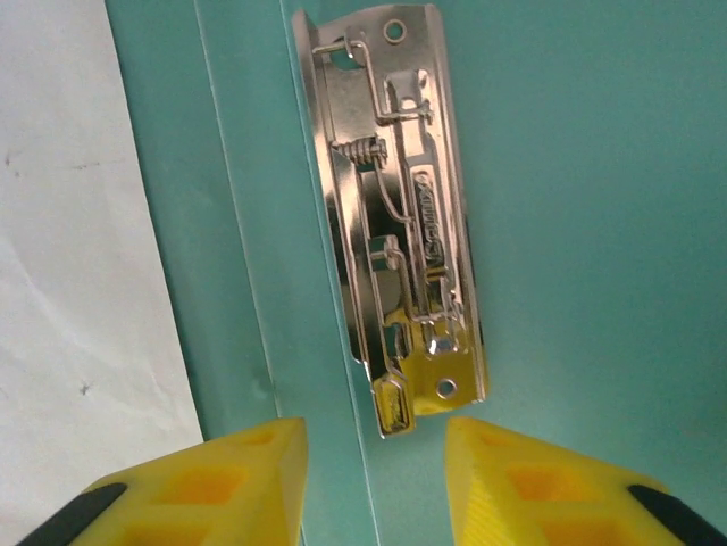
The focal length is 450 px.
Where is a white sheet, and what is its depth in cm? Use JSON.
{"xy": [97, 400], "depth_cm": 11.3}
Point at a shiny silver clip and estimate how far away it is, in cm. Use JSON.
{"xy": [375, 63], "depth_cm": 10.3}
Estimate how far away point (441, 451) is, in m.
0.119
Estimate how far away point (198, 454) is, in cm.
7.3
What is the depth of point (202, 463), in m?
0.070
